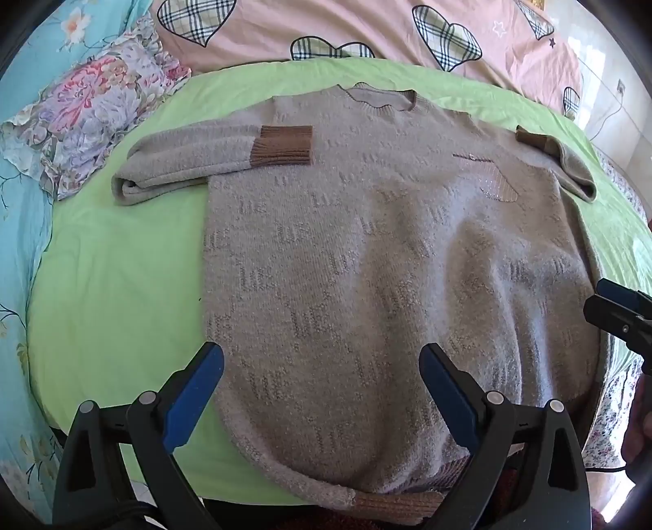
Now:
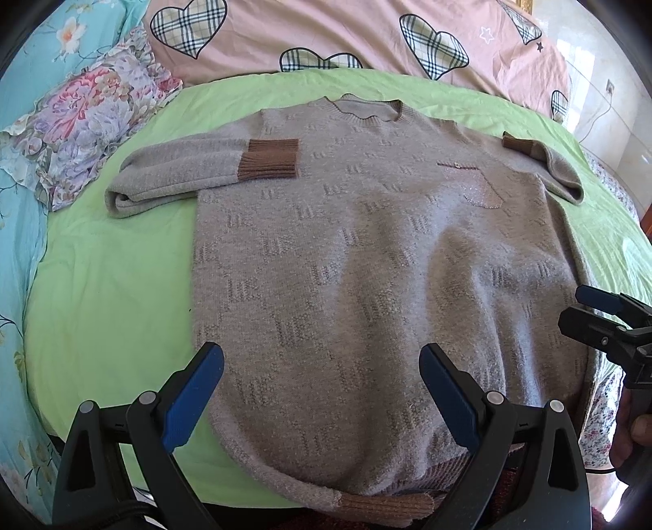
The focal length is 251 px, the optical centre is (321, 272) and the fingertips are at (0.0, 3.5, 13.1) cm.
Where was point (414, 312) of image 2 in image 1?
[434, 305]
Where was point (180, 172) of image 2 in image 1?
[190, 158]
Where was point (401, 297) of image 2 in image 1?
[422, 288]
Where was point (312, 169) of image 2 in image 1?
[327, 157]
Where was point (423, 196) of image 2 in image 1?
[441, 186]
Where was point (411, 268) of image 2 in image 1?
[431, 259]
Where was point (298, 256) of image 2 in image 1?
[315, 244]
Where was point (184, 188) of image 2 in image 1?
[194, 173]
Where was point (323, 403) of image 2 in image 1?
[340, 399]
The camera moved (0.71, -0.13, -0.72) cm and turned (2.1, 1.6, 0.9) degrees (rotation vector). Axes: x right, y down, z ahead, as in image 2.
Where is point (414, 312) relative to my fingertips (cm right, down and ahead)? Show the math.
Same point in image 1: (434, 305)
Lens distortion: too large to triangulate
Depth by eye ≈ 15.5 cm
Right of the camera ≈ 6.1 cm
Down from the camera ≈ 2.7 cm
Offset = (right, down, depth) - fingertips = (6.1, 2.7, 15.5) - (0.0, 3.5, 13.1) = (6.1, -0.8, 2.4) cm
If I closed now, would that point be between the fingertips? no
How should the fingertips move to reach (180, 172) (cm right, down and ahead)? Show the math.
Same point in image 1: (190, 158)
Lens distortion: too large to triangulate
Depth by eye ≈ 22.4 cm
Right of the camera ≈ -15.2 cm
Down from the camera ≈ -10.7 cm
Offset = (right, down, depth) - fingertips = (-15.2, -10.7, 22.4) - (0.0, 3.5, 13.1) = (-15.2, -14.2, 9.3) cm
If I closed now, would that point be between the fingertips? no
